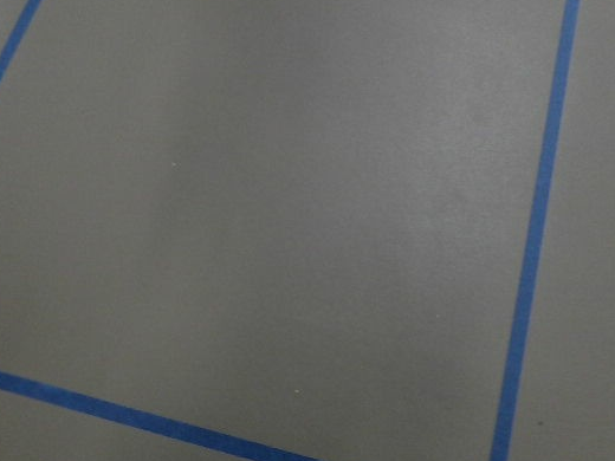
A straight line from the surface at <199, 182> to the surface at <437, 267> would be 6.6 in long.
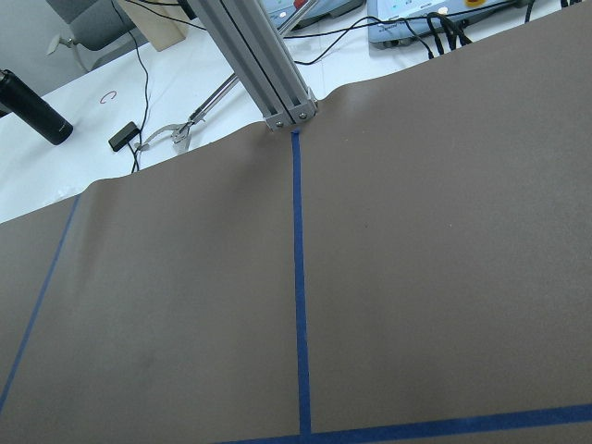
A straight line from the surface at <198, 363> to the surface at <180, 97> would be 25.6 in long.
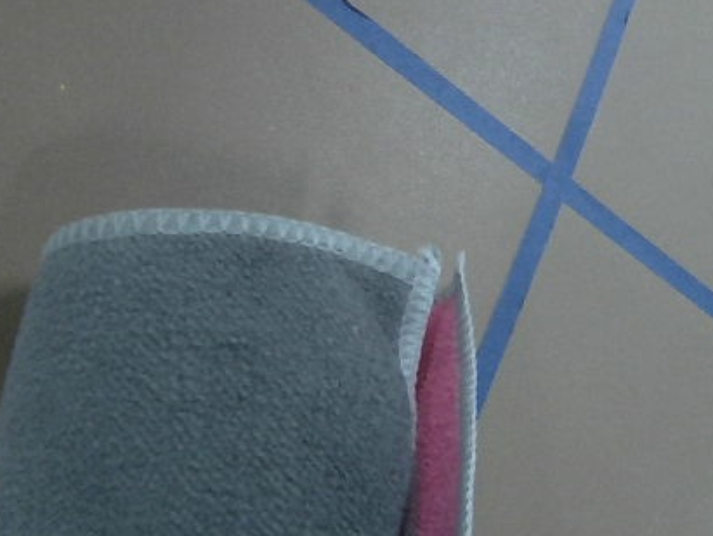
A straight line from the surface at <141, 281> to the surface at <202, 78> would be 3.5 in long.
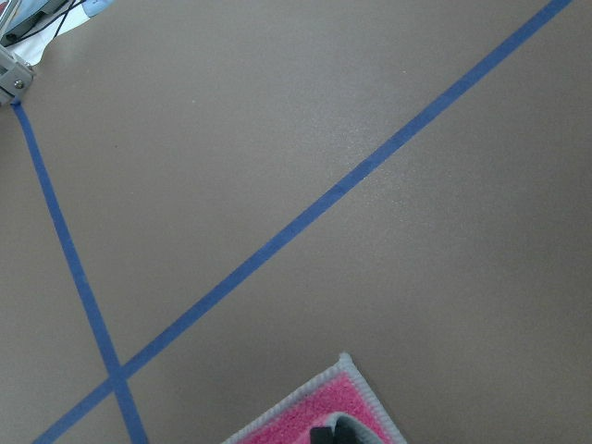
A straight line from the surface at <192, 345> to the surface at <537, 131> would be 9.3 in long.
